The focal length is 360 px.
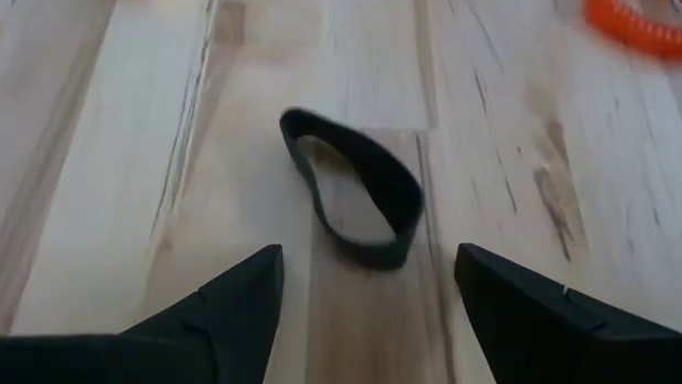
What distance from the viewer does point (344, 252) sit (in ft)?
0.37

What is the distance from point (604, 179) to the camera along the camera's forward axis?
4.72 inches

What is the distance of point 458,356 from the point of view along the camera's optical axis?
101 mm

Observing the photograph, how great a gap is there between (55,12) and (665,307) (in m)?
0.25

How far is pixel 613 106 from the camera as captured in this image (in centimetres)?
13.0

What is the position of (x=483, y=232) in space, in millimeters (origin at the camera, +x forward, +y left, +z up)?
(114, -45, -13)

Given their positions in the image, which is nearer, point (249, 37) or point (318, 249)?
point (318, 249)

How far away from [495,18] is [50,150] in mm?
176

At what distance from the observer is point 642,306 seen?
0.10 meters

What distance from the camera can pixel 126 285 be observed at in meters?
0.11

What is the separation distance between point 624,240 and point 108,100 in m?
0.18

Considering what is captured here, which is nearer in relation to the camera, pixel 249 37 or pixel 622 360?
pixel 622 360

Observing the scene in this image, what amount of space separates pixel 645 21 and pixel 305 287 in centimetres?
16.0

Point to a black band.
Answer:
(353, 186)

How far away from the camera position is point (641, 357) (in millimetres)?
49

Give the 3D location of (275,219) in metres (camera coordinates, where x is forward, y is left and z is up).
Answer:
(0.117, 0.021, -0.009)

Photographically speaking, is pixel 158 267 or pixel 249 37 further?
pixel 249 37

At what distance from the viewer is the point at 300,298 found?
4.25 inches
